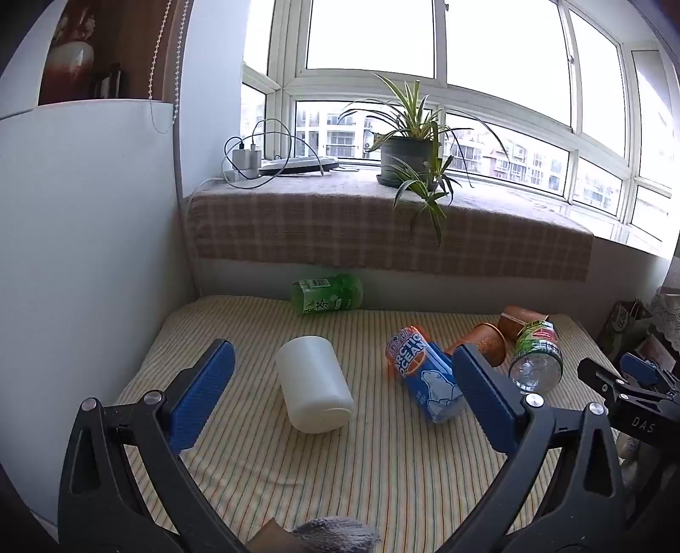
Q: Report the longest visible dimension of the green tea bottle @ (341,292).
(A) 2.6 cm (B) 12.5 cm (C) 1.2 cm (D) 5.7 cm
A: B
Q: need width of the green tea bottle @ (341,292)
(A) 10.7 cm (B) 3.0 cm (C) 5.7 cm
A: C
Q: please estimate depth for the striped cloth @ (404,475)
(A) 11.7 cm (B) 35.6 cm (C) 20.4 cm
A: C
